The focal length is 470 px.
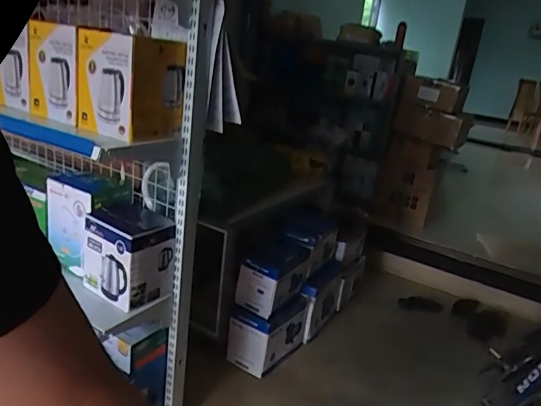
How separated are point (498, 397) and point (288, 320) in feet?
2.738

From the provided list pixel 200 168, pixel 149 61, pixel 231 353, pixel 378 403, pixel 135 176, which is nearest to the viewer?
pixel 149 61

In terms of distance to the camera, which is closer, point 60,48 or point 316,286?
point 60,48

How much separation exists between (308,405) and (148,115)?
125.3cm

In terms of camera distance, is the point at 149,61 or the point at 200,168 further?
the point at 200,168

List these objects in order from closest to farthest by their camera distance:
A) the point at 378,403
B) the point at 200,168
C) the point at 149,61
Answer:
the point at 149,61, the point at 200,168, the point at 378,403

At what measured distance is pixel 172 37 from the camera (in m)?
1.327

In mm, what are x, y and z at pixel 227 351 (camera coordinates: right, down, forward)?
(-184, 633, 2016)

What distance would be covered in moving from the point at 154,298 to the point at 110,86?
62.0cm

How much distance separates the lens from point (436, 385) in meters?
1.807

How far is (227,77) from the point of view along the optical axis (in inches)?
52.14

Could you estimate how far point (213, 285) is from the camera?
2030 mm

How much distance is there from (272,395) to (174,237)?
2.846 feet

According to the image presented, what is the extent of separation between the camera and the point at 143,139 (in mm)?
1247

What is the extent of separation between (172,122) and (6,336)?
3.575 ft

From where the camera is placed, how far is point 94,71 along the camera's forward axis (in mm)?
1207

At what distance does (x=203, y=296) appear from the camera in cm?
205.5

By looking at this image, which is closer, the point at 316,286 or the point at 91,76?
the point at 91,76

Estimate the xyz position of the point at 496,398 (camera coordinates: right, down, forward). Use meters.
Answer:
(0.780, 0.675, 1.629)

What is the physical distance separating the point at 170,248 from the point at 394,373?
1.090 metres

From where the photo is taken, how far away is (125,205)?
1.533 metres

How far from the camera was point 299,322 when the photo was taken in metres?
2.084

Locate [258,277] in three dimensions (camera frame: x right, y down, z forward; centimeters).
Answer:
(-4.9, 30.3, 192.3)
